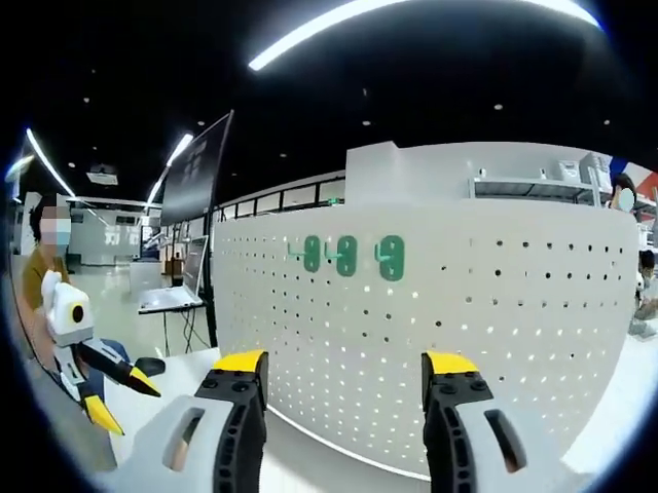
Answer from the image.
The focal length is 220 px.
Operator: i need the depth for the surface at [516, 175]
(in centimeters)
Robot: 184.2cm
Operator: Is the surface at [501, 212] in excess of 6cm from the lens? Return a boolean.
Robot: True
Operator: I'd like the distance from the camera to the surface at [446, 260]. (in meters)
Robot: 0.180m
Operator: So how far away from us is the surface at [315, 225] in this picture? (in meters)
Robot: 0.265m
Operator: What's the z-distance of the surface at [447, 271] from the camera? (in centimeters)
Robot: 17.9cm
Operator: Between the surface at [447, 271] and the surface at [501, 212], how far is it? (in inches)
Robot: 2.9in
